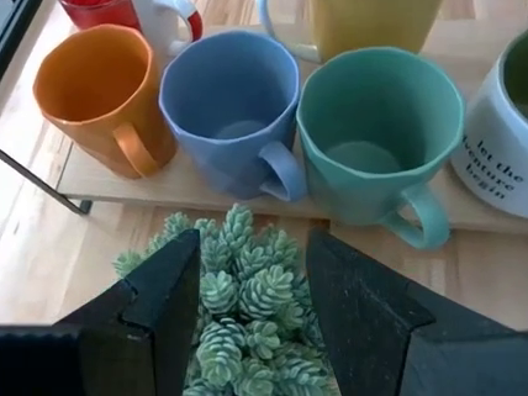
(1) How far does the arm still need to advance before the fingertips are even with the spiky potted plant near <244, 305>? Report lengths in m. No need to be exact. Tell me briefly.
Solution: Approximately 0.07 meters.
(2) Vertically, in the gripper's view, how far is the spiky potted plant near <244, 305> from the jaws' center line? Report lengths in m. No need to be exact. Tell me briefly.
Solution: Nudge it 0.07 meters down.
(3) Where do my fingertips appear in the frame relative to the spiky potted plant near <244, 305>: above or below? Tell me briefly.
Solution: In the frame, the fingertips are above the spiky potted plant near <244, 305>.
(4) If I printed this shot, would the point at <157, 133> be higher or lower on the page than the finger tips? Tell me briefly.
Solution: The point at <157, 133> is higher in the shot.
